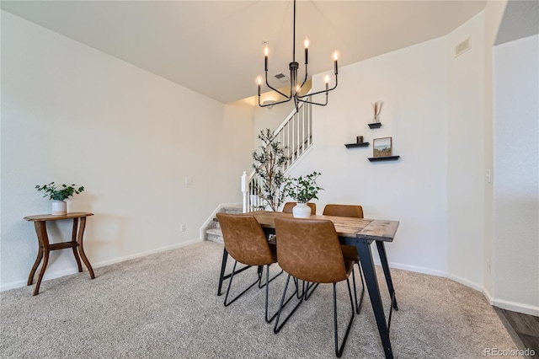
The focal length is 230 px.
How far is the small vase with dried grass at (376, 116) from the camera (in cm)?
305.9
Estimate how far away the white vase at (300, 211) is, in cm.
202.1
